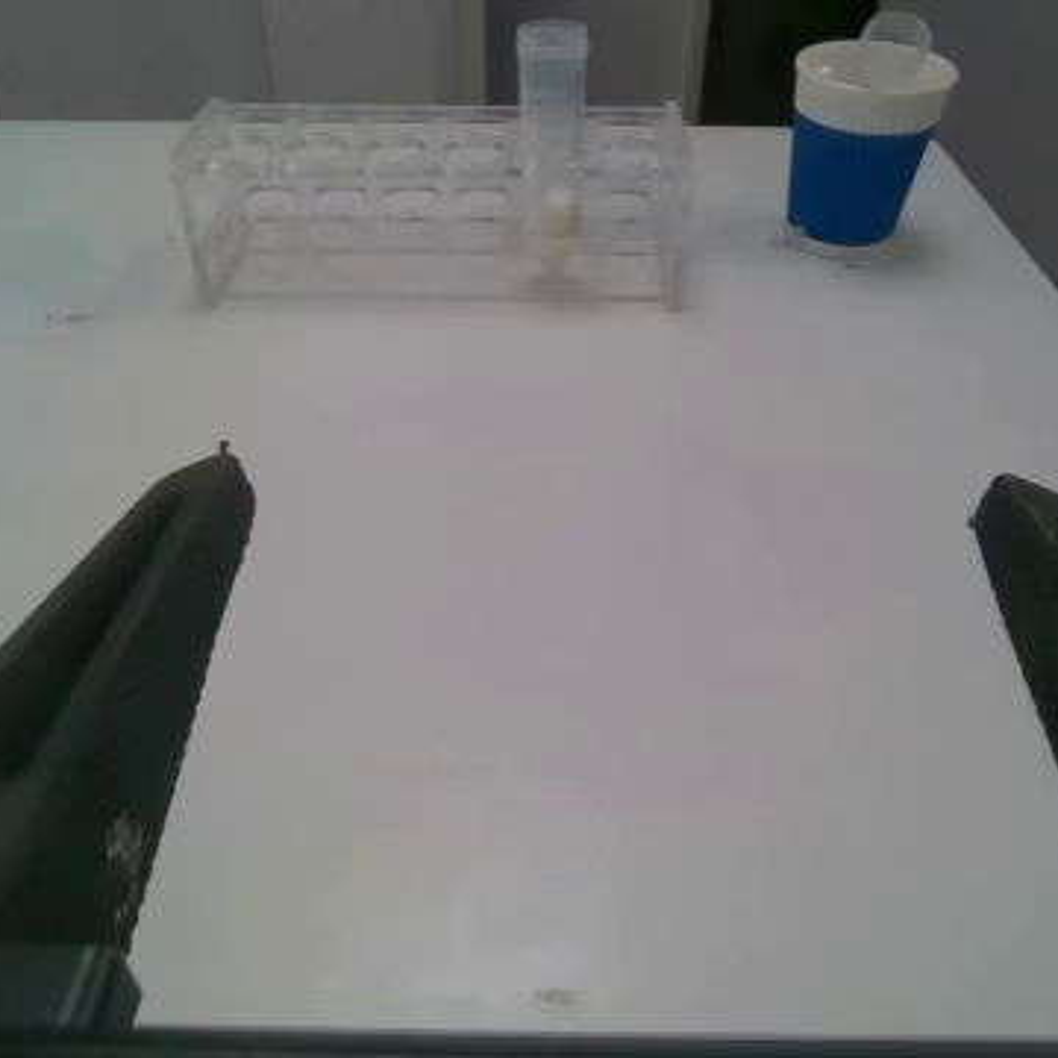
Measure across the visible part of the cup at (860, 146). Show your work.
Actual size ≈ 6.3 cm
Edges: (795, 142), (924, 151)
Apparent size = √((924 - 795)² + (151 - 142)²) = 129 px
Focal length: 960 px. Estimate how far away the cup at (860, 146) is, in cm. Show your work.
Distance = focal length × actual size / apparent size = 960 × 6.3 / 129 = 46.9 cm
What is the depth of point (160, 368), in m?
0.433
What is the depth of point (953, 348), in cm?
44.7
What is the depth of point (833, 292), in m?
0.484
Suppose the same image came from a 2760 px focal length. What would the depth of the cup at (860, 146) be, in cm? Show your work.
Distance = focal length × actual size / apparent size = 2760 × 6.3 / 129 = 134.8 cm
